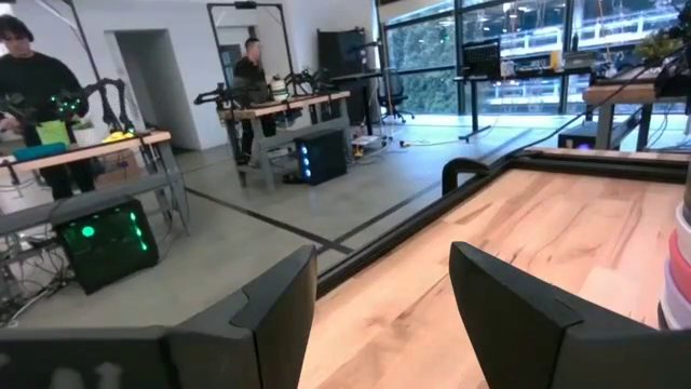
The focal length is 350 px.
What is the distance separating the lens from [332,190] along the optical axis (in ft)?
11.621

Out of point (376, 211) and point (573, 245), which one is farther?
point (376, 211)

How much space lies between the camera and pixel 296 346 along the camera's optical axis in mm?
83

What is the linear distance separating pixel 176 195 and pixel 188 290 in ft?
3.830

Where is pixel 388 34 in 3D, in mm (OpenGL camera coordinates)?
(547, 2283, -4848)

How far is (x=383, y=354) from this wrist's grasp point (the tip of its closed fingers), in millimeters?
248

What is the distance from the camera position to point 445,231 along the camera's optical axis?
53.4 cm

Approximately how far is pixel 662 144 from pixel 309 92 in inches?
122.88

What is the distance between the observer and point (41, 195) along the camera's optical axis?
2.633 m

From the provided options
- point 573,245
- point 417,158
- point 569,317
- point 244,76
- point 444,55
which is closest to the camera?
point 569,317

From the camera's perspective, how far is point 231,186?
4.274 m

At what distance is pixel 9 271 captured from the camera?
2.350 meters

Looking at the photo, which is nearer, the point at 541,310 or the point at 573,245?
the point at 541,310

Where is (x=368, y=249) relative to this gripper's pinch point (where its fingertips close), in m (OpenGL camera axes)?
(0.017, -0.051, -0.376)

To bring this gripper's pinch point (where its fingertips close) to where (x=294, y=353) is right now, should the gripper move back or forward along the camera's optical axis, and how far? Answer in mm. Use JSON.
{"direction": "back", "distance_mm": 29}

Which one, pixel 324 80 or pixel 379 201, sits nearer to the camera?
pixel 379 201

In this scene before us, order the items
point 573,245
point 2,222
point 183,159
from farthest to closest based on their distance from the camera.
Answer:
point 183,159, point 2,222, point 573,245

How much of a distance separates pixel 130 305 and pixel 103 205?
761 mm

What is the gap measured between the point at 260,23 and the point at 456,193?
4751mm

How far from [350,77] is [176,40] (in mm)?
2887

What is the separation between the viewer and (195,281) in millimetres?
2229

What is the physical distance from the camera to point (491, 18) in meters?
4.145

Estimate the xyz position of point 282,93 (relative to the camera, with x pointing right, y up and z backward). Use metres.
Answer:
(-0.649, 1.020, -3.408)

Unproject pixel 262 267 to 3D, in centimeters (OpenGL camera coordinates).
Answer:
(-55.8, -45.0, -226.9)

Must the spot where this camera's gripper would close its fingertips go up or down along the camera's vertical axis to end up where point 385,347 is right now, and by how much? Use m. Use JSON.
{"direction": "down", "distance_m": 0.122}

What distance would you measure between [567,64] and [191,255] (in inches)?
144.13

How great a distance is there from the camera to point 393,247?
507 mm
